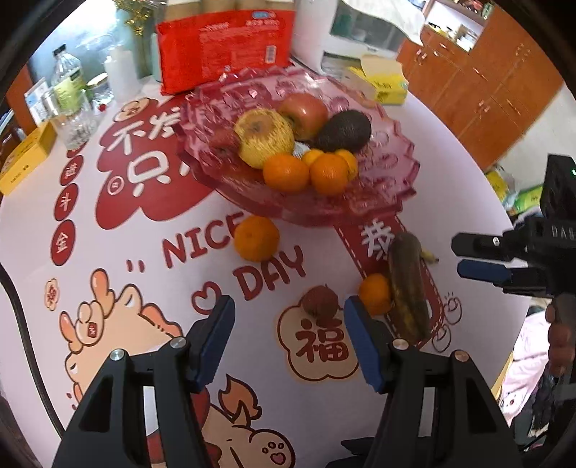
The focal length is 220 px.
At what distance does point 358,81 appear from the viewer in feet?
1.18

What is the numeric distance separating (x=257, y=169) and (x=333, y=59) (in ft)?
1.21

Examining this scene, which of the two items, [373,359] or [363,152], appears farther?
[363,152]

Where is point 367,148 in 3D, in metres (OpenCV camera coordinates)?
(0.108, -0.128, 0.262)

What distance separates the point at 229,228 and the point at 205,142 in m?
0.09

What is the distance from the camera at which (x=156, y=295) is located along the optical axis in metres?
0.18

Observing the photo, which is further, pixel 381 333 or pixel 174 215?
pixel 174 215

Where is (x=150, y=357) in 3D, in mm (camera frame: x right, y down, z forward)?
(-54, 45, 68)

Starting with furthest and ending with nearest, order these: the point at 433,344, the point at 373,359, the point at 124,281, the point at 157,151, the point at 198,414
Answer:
the point at 157,151 → the point at 433,344 → the point at 124,281 → the point at 198,414 → the point at 373,359

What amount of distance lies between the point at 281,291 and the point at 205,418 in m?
0.14

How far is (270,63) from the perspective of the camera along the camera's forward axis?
352mm

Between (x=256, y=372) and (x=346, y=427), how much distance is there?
10.9cm

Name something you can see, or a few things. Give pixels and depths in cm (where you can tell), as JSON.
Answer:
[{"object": "tissue box", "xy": [381, 82], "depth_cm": 34.2}, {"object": "dark overripe banana", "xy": [408, 288], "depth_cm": 16.5}, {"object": "yellow pear", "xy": [264, 138], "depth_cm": 20.1}, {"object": "small brown-red fruit", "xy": [320, 302], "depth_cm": 17.8}, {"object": "avocado", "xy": [343, 131], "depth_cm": 22.7}, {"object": "pink glass fruit plate", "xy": [381, 194]}]

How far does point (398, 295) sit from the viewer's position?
0.17 m

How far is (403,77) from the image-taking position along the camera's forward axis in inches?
14.22

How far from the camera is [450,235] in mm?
275

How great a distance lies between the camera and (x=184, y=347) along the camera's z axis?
0.07 m

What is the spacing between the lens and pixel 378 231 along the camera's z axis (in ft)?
0.81
